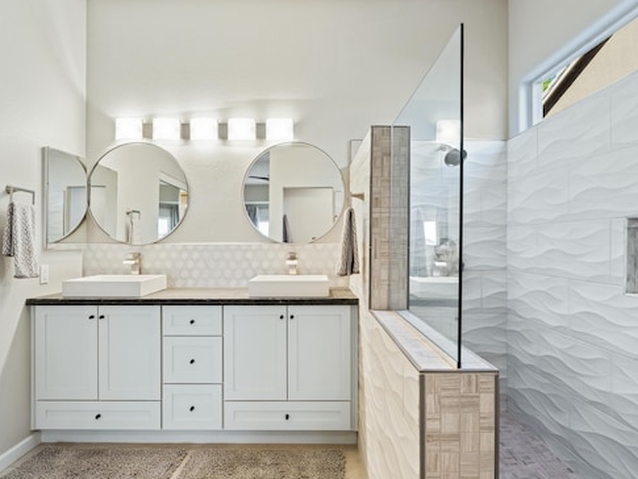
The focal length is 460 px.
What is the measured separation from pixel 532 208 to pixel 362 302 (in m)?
1.26

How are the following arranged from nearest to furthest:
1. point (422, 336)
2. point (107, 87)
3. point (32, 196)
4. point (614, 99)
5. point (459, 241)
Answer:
1. point (459, 241)
2. point (422, 336)
3. point (614, 99)
4. point (32, 196)
5. point (107, 87)

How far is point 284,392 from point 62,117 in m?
2.27

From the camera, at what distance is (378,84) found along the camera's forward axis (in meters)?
3.29

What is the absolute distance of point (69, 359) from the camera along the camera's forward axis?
8.83 ft

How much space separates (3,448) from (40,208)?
1.37m

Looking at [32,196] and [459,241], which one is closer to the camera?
[459,241]

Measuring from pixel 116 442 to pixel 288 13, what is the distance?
10.0 feet

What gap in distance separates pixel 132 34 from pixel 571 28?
2.84 metres

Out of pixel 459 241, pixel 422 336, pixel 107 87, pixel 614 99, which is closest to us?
pixel 459 241

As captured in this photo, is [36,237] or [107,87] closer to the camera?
[36,237]

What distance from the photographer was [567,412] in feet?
8.04

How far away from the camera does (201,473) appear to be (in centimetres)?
241

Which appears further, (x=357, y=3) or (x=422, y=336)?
(x=357, y=3)

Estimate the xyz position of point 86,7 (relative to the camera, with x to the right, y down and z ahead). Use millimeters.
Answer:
(-1661, -1655, 3262)

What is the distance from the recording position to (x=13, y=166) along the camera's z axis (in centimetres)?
252

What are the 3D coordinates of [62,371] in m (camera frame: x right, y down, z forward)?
(-1.51, 0.78, 2.69)

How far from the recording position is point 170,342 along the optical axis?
270 cm

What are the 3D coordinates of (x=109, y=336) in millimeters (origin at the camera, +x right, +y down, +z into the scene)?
(-1237, 572, 2699)

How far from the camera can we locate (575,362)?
2392mm

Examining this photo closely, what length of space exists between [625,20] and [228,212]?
2.53 metres

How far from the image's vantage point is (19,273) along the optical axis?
2386 mm

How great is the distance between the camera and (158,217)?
3283mm
